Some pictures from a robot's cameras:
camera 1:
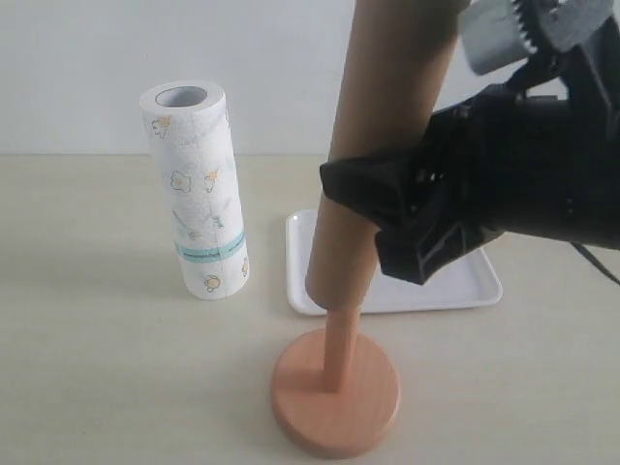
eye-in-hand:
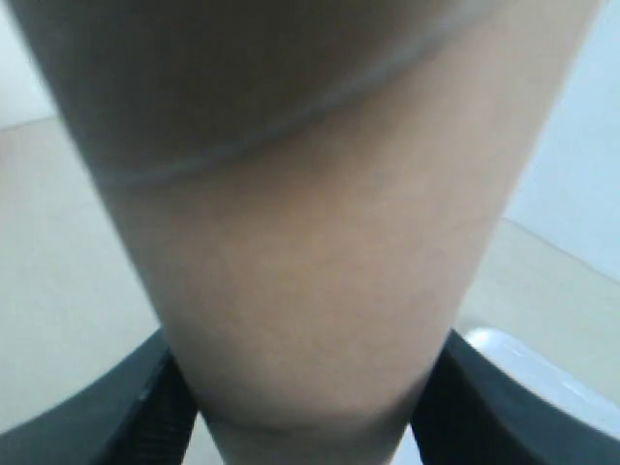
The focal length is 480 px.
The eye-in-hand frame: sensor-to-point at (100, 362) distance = 468mm
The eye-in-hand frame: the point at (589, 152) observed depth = 531mm
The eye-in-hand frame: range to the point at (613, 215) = 539mm
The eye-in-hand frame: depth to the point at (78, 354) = 475mm
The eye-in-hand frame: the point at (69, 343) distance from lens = 484mm
